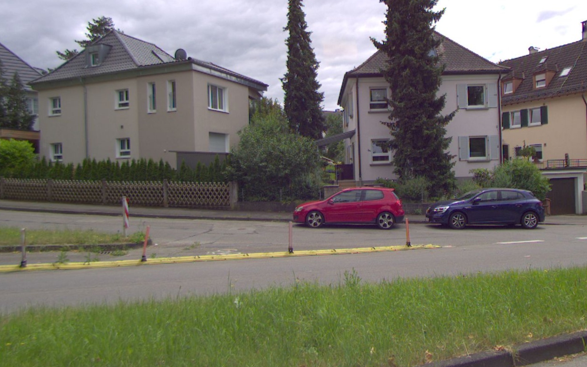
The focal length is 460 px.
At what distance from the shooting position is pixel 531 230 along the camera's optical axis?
44.7 feet

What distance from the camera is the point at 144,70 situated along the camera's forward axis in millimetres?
27449

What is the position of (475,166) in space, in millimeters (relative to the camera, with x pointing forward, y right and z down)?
(21640, 8917, -764)

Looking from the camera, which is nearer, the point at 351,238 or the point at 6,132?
the point at 351,238

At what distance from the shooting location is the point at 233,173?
21.2m

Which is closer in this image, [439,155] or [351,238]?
[351,238]

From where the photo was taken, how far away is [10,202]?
885 inches

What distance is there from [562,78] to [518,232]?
25467 mm

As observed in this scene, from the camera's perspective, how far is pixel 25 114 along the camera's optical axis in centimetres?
3416

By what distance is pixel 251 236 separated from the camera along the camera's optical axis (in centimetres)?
1311

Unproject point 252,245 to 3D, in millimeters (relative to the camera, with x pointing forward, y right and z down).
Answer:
(11366, -971, 1446)

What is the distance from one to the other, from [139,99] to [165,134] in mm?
2700

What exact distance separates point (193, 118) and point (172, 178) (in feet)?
17.5

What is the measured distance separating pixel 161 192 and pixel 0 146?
10829mm

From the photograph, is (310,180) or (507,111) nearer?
(310,180)

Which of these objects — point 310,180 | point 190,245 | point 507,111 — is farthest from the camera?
point 507,111

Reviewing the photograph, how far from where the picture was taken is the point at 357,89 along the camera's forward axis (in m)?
25.0

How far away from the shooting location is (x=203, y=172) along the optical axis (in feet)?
71.6

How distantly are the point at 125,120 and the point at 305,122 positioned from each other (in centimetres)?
1193

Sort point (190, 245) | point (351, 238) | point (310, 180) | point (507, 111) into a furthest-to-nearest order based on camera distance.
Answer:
1. point (507, 111)
2. point (310, 180)
3. point (351, 238)
4. point (190, 245)

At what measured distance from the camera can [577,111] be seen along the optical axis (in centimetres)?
3090

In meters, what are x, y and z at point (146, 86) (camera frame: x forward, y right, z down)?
(27.74, -8.55, -5.49)

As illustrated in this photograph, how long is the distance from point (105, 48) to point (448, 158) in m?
22.1
